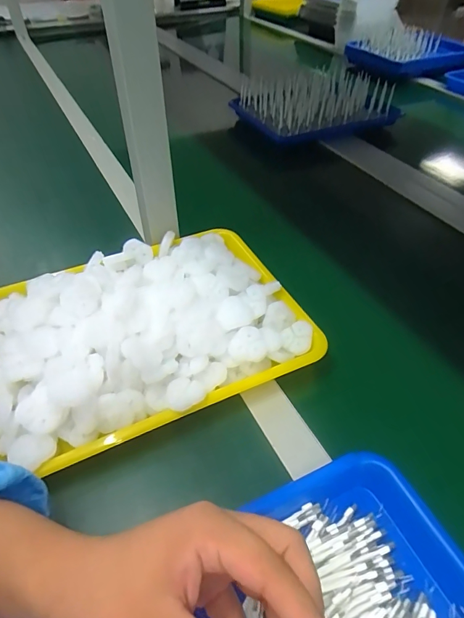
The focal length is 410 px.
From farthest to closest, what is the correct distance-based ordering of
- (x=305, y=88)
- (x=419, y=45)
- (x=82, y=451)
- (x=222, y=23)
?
(x=222, y=23), (x=419, y=45), (x=305, y=88), (x=82, y=451)

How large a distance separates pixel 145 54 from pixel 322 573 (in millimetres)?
520

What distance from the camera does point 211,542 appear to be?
0.20 meters

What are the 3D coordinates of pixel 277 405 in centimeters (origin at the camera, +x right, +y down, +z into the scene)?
(4.5, 9.4, 39.6)

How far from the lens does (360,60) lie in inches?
48.55

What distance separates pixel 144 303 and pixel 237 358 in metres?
0.11

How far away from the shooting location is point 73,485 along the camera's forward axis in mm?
334

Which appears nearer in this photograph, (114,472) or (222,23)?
(114,472)

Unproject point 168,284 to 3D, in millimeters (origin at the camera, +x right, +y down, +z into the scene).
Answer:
(-67, -26, 429)

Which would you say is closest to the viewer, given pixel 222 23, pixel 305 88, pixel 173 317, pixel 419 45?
pixel 173 317

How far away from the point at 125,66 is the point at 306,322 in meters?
0.39

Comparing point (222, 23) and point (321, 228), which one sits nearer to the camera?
point (321, 228)

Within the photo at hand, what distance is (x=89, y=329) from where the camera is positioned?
1.274ft

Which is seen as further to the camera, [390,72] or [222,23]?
[222,23]

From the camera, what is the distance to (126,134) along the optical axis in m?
0.70

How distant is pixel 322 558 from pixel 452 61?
140.5 centimetres

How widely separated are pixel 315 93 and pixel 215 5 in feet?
4.41

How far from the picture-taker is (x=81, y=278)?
0.41m

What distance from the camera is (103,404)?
355 millimetres

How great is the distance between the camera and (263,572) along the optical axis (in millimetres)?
191

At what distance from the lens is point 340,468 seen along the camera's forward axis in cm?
32.4

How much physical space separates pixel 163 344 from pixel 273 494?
0.550 feet

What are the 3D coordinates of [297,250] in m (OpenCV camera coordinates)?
(0.171, -0.155, 1.066)
